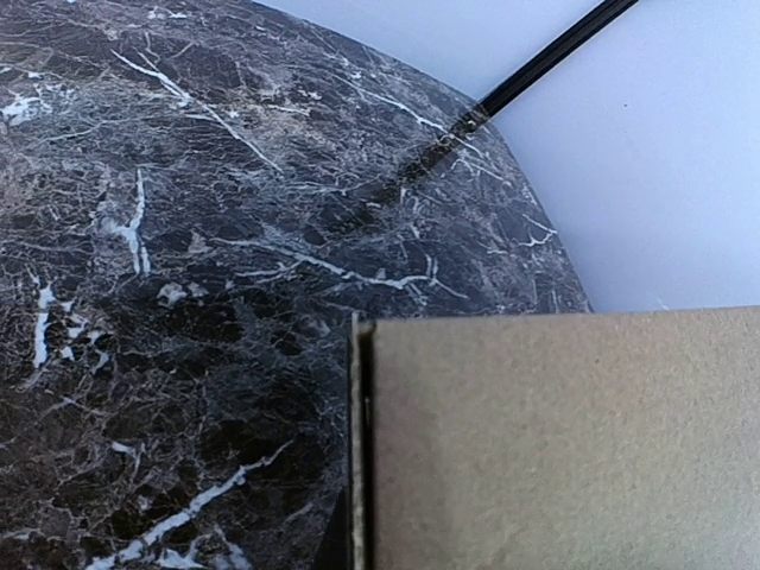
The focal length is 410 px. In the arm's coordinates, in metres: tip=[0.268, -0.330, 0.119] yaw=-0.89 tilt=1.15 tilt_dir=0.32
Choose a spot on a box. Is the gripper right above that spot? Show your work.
Box: at (584, 442)
Going straight down, the gripper lands at: (379, 502)
Gap right in the picture ~ -0.012 m, ignoring height (the point only appears right of the landing spot because of the viewpoint)
Gap up in the picture ~ 0.002 m
Picture right, in the arm's axes = (cos(yaw), sin(yaw)) = (cos(-0.89), sin(-0.89)) = (0.629, -0.777)
Picture up, in the arm's axes = (-sin(yaw), cos(yaw)) = (0.777, 0.629)
Move = gap right * picture right + gap up * picture up = -0.012 * (0.629, -0.777) + 0.002 * (0.777, 0.629) = (-0.006, 0.011) m
Target = tip + move = (0.268, -0.330) + (-0.006, 0.011) = (0.262, -0.319) m
Length of the move = sqrt((-0.006)**2 + 0.011**2) = 0.013 m
Lined up (within 0.02 m)? 0.013 < 0.02, so yes
